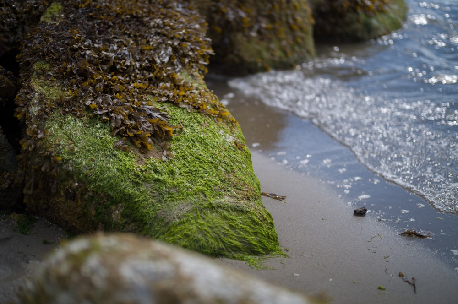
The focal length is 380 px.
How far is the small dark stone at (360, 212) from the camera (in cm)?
372.9
